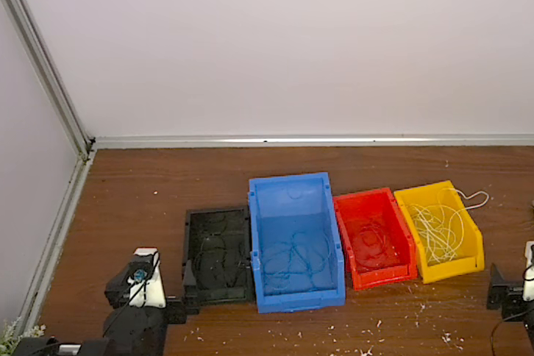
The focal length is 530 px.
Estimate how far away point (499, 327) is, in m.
0.813
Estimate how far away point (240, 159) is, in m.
1.235
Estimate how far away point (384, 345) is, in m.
0.925
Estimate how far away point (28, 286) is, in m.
1.068
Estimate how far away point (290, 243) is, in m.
1.068
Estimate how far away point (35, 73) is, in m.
1.089
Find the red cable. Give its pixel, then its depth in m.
(373, 246), 1.054 m
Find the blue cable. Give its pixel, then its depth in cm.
(304, 260), 103.7 cm
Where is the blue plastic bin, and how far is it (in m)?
(296, 241), 1.065 m
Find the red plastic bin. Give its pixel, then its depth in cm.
(379, 252), 104.1 cm
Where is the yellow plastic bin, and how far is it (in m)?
(450, 244), 1.045 m
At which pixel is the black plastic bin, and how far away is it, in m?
(219, 271), 1.025 m
